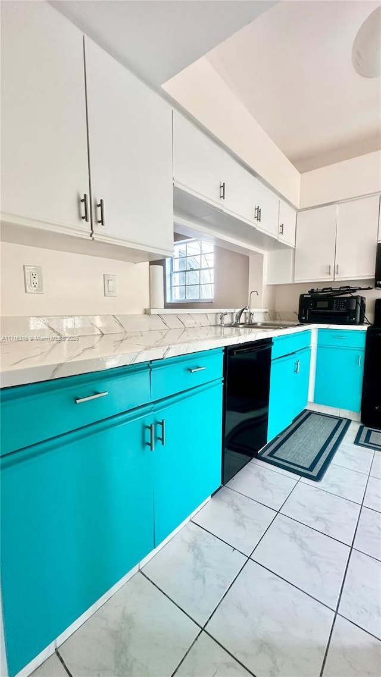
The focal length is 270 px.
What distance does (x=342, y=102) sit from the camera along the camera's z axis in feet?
7.09

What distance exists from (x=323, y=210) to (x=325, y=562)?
117 inches

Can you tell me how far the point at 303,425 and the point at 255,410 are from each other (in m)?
1.05

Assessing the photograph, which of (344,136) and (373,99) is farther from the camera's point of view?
(344,136)

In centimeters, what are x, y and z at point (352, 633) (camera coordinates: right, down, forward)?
(56, 101, 92)

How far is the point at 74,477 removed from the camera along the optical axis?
81 cm

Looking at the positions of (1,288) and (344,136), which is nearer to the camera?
(1,288)

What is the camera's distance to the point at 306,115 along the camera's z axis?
2.30 meters

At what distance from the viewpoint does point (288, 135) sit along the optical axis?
8.50 ft

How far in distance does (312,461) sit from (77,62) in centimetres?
253

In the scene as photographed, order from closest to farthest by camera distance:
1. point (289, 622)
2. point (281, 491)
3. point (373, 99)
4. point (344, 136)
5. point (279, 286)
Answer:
1. point (289, 622)
2. point (281, 491)
3. point (373, 99)
4. point (344, 136)
5. point (279, 286)

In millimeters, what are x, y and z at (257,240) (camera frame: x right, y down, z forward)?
(661, -972, 2635)

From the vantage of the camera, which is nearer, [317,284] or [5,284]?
[5,284]

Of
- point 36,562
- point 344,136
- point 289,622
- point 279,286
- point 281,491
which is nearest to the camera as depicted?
point 36,562

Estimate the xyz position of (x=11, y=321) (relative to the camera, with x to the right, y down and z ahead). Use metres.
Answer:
(-0.77, -0.07, 1.15)

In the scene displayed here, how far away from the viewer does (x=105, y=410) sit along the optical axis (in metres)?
0.88

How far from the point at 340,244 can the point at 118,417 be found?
2.86 m

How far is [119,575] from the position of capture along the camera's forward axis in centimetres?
99

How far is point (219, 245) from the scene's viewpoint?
2648 millimetres

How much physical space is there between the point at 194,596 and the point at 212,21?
2.18 m

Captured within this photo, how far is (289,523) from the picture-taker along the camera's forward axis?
1.38 metres

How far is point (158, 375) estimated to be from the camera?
1.04 m

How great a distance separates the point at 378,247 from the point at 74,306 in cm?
271
